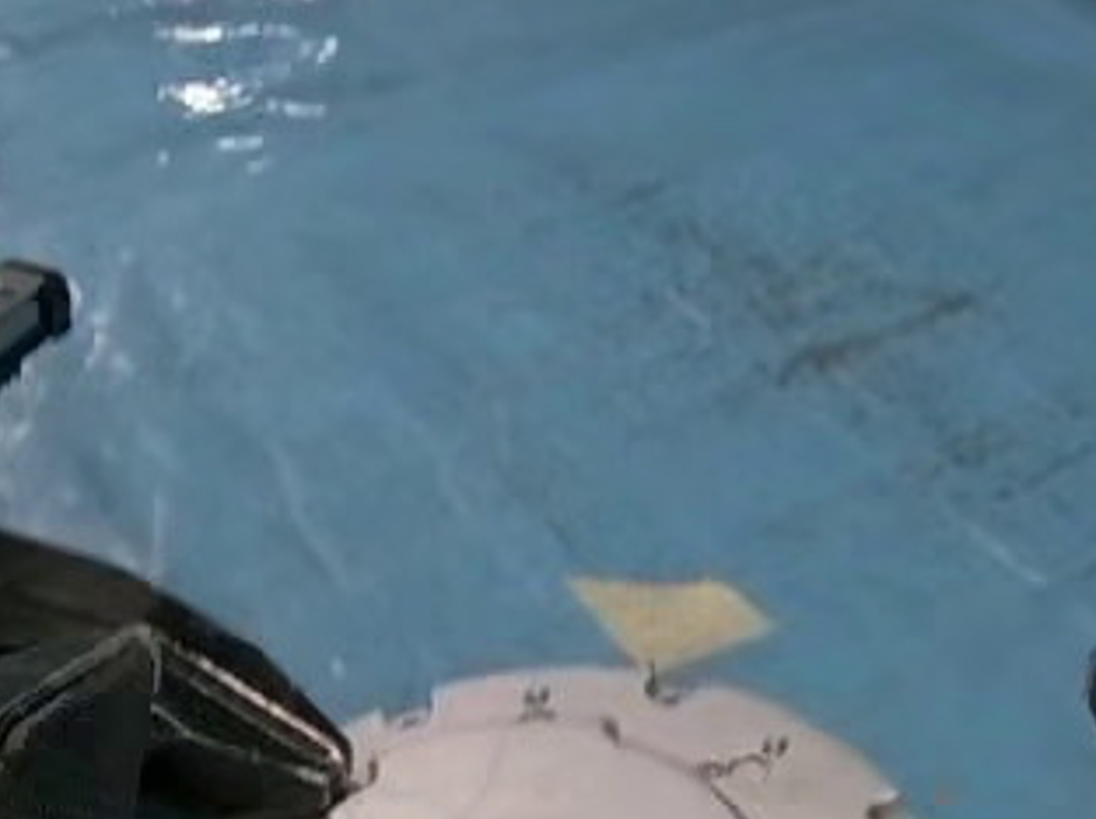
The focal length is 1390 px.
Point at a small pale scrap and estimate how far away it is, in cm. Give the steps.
Pixel: (670, 628)
Opposite edges: (600, 623), (772, 623)
Size in the image = 772 - 600 = 172 px
True size ≈ 2.9 cm
Distance from the camera = focal length · true size / size in the image = 1390 · 2.9 / 172 = 23.4 cm
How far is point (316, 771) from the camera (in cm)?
16.0
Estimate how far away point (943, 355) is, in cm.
28.7
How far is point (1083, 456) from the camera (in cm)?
25.9
